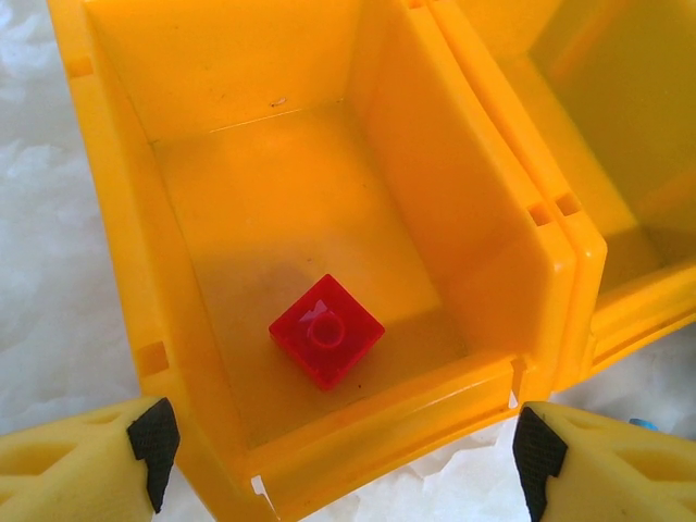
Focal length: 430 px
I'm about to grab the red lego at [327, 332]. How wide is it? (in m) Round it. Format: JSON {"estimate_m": 0.03}
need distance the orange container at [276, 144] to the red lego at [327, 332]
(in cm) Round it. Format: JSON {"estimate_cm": 10}
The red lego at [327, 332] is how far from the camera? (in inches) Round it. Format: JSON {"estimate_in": 6}
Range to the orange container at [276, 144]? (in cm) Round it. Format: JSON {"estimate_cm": 21}
